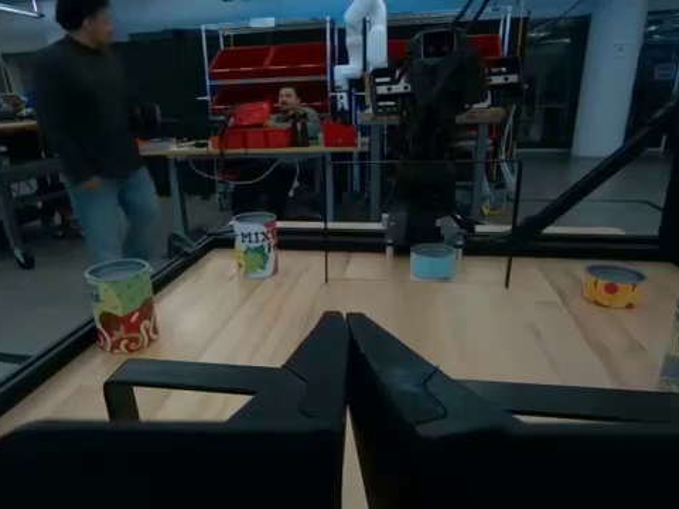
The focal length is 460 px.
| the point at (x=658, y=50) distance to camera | 4.5 metres |
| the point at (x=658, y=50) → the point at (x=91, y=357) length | 5.6 metres |
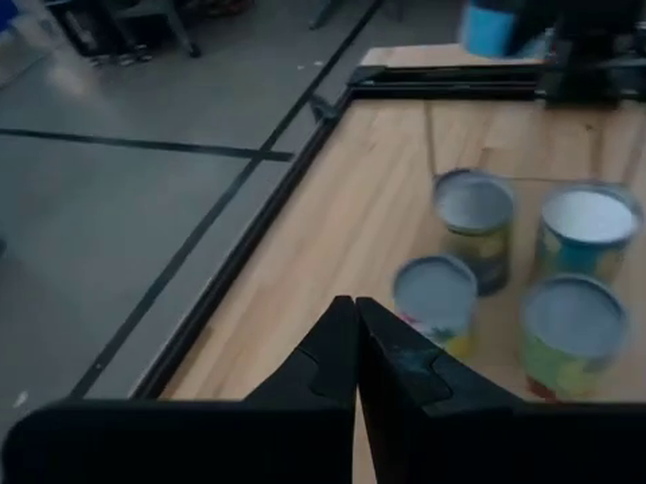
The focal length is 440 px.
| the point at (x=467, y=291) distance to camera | 0.3 metres |
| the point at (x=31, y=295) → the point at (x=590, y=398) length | 2.5 metres |
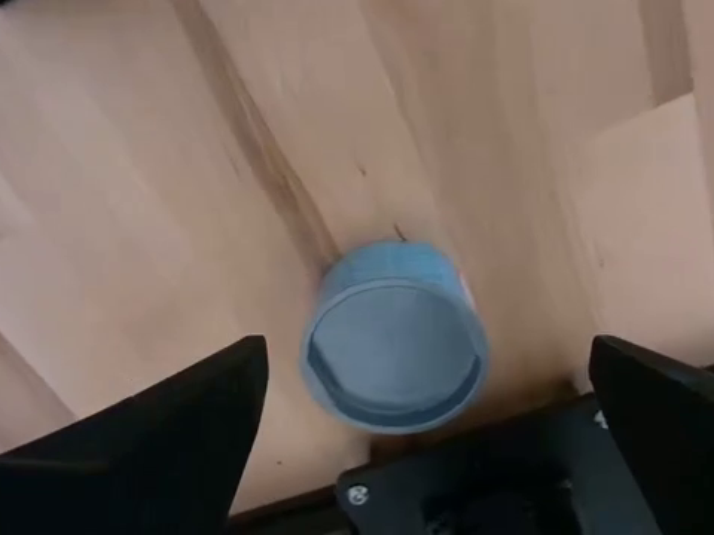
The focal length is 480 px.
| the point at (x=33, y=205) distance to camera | 0.2 metres |
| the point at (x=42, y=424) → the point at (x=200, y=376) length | 0.2 metres |
